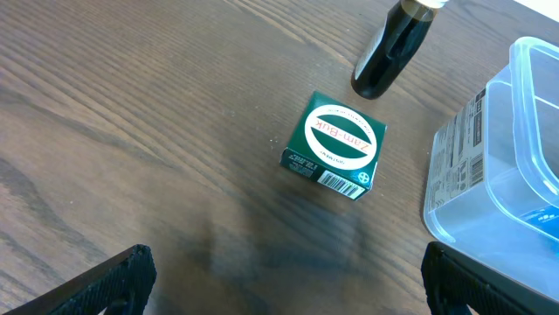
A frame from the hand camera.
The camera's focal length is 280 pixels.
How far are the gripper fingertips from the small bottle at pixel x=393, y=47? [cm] 19.4 cm.
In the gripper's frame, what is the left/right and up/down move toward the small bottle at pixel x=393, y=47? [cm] You'd move 8.8 cm to the right and 5.3 cm up.
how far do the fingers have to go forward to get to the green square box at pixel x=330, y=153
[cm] Still 10.9 cm.
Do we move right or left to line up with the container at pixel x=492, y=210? It's right for the container at pixel x=492, y=210.
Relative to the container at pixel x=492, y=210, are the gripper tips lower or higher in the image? The gripper tips are lower in the image.
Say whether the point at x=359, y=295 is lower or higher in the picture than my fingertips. In the picture, the point at x=359, y=295 appears lower than the fingertips.
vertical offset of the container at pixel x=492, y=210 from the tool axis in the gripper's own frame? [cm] The TCP, moving up or down in the tool frame to center on the container at pixel x=492, y=210, needs to go 2.6 cm down.
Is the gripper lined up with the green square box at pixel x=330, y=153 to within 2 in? Yes.
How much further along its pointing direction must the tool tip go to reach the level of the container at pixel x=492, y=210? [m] Approx. 0.062 m.
